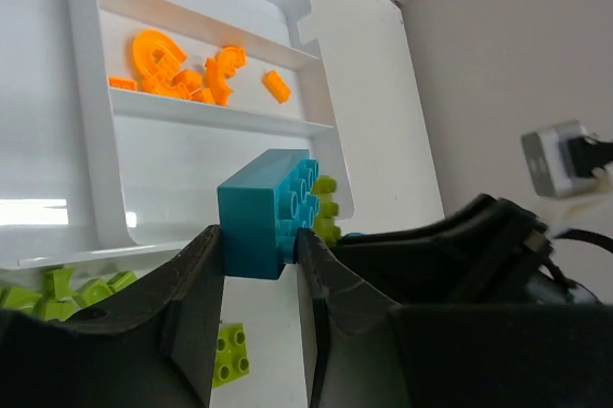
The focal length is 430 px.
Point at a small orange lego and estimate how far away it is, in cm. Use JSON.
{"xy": [277, 87], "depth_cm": 43.5}
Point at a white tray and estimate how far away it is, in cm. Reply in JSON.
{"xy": [44, 168], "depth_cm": 25.4}
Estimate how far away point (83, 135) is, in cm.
27.6
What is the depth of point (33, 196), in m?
0.24
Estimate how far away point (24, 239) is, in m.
0.24
